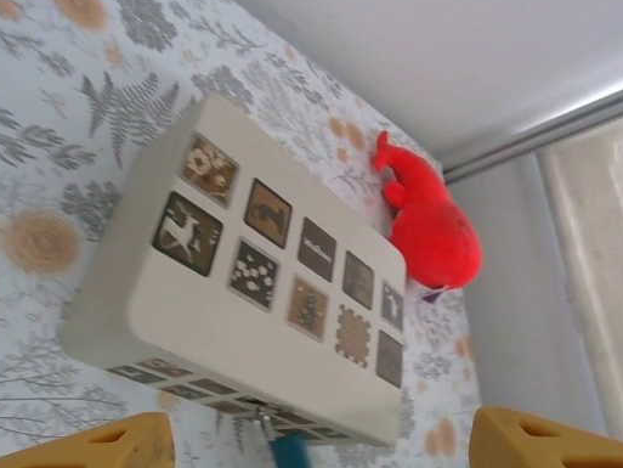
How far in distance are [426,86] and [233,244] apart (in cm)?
51.9

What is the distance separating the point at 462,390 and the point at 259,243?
47.1cm

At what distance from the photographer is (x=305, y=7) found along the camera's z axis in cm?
57.6

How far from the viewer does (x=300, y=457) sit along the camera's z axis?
305mm

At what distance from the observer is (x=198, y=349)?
0.824 feet

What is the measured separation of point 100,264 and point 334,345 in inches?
6.51

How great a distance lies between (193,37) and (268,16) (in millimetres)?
158

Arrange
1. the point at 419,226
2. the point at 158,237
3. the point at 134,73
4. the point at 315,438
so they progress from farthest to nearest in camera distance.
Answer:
the point at 419,226 > the point at 134,73 > the point at 315,438 > the point at 158,237

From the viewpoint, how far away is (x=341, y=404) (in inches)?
12.79

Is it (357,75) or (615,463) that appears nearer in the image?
(615,463)

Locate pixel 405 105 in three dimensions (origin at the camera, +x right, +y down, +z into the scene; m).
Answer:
(0.144, -0.198, 0.745)

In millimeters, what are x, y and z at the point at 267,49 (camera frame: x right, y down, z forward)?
(-49, -207, 545)

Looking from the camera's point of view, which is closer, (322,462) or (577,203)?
(322,462)

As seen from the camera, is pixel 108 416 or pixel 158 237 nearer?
pixel 158 237

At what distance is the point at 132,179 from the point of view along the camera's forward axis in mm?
342

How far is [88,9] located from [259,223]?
223 millimetres

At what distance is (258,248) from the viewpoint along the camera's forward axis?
309 millimetres

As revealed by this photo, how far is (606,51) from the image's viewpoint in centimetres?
65.3

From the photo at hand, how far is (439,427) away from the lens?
57.6 centimetres

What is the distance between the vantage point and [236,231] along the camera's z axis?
299 mm

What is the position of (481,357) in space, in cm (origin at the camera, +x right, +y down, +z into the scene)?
(28.6, 20.8, 79.2)

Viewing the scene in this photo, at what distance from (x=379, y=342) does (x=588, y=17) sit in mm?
506

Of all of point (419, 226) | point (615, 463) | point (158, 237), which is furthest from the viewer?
point (419, 226)
